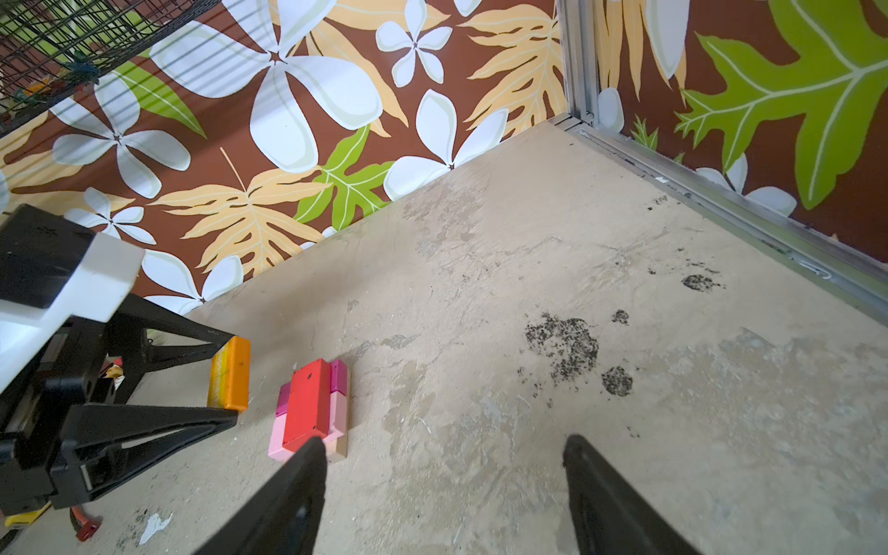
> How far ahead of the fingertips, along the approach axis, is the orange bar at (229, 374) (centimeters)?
11.2 cm from the fingertips.
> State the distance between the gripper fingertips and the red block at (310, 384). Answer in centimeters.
Looks like 19.1 cm.
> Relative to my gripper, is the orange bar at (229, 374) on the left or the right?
From what I can see, left.
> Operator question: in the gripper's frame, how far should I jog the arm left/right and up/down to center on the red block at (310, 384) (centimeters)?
It's 10.4 cm left and 9.8 cm down in the gripper's frame.
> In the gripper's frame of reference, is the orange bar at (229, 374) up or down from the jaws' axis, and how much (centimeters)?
It's 7.5 cm down in the gripper's frame.
